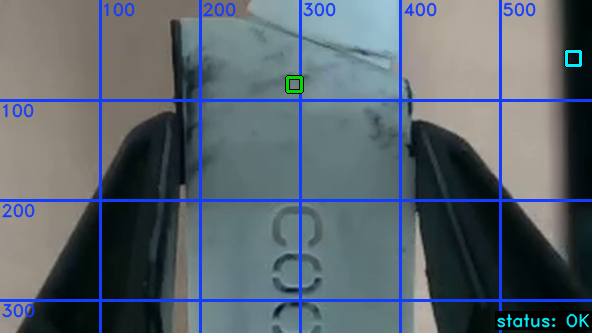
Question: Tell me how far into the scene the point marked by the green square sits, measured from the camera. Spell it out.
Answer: twelve centimetres

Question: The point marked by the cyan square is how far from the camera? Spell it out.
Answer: twenty-seven centimetres

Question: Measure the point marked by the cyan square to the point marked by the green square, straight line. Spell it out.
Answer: eighteen centimetres

